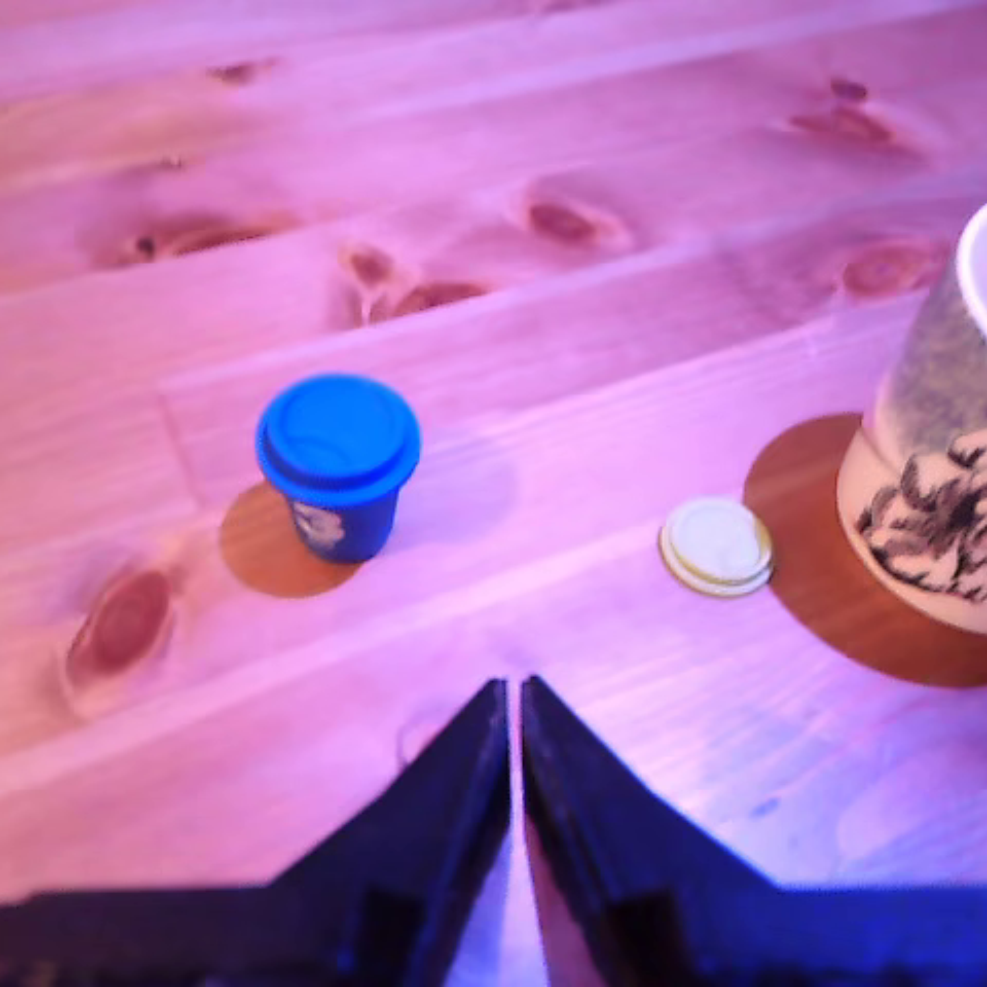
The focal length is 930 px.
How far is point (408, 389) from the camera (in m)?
0.269
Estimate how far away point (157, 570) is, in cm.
23.1
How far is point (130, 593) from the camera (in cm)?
22.7
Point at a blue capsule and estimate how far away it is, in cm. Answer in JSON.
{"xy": [340, 461], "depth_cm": 20.3}
